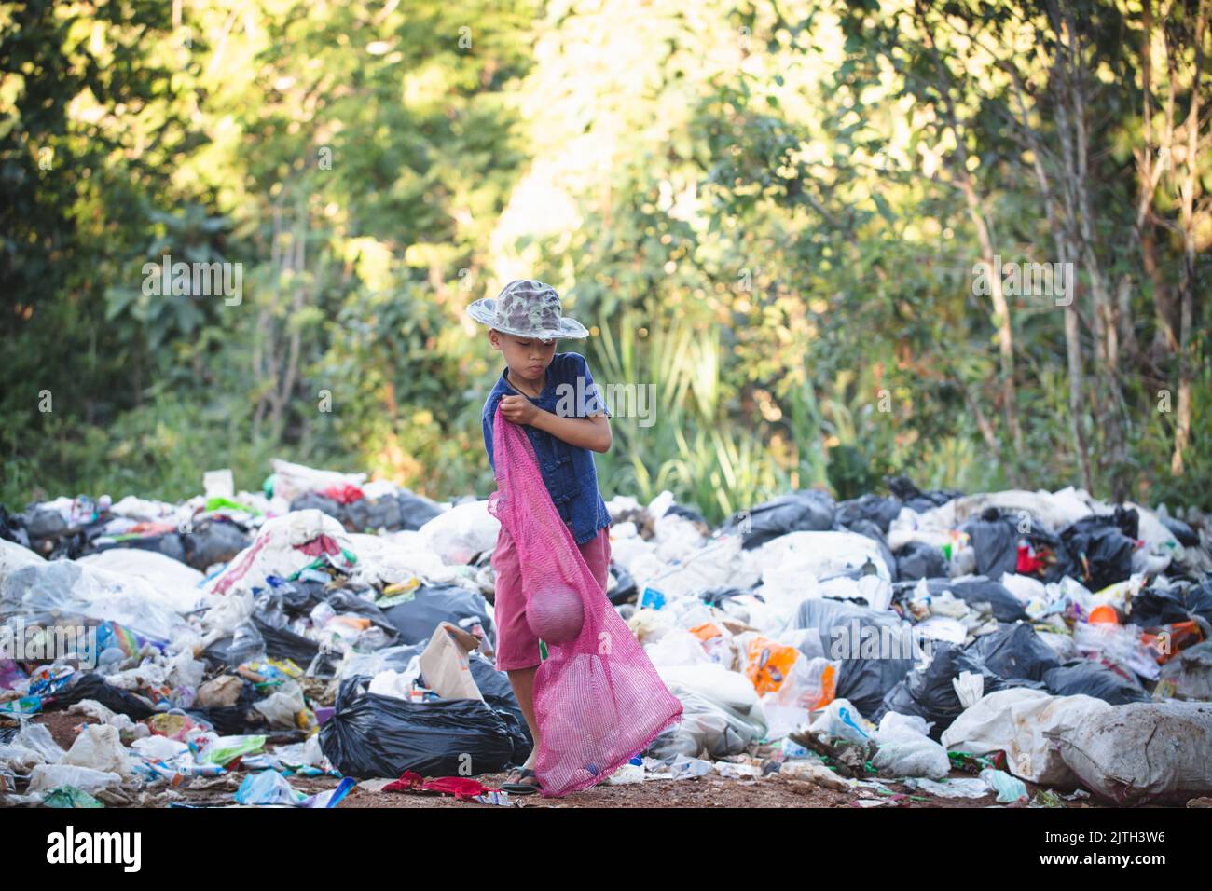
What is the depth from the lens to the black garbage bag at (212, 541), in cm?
622.7
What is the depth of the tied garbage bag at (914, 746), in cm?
393.6
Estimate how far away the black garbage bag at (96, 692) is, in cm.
421.9
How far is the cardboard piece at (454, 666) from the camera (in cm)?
400.4
